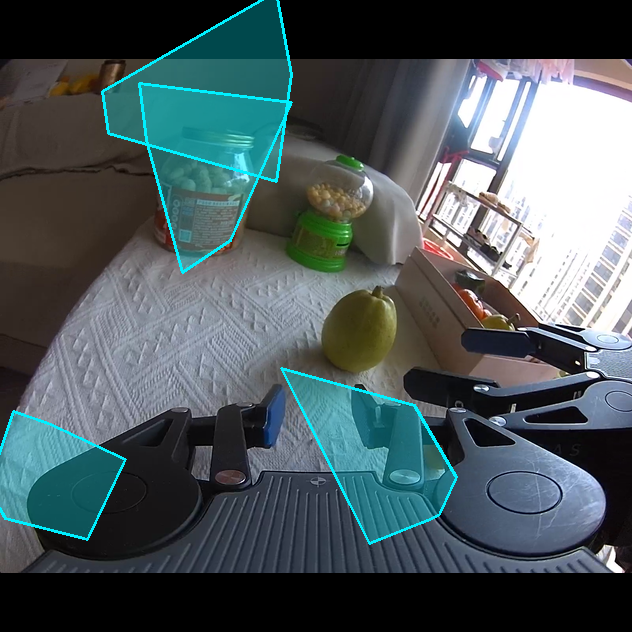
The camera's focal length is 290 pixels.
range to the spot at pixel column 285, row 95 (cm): 91.5
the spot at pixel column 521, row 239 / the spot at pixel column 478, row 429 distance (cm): 225.2
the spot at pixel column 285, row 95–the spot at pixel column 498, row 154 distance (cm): 218.8
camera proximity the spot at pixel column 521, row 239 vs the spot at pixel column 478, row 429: spot at pixel column 478, row 429
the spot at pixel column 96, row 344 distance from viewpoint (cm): 17.6
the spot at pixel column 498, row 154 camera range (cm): 202.0
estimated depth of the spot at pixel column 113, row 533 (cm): 3.6
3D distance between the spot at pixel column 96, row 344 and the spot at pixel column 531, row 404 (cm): 27.4
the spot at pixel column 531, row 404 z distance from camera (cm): 10.7
